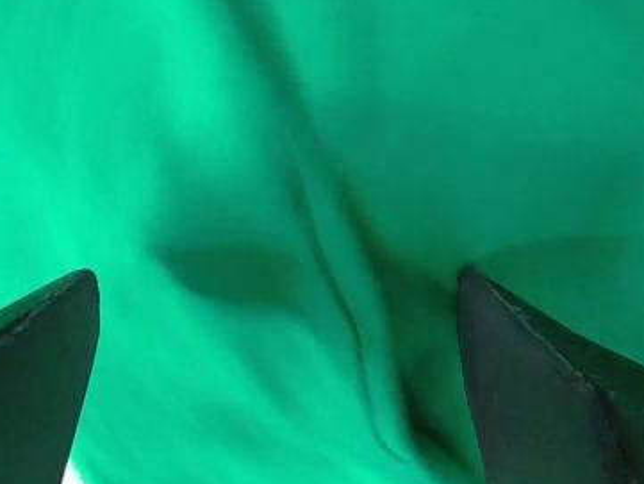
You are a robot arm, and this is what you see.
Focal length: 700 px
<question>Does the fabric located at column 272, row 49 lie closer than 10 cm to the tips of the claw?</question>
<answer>Yes</answer>
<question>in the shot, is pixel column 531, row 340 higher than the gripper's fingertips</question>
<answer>No</answer>
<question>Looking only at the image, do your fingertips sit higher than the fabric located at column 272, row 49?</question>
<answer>No</answer>
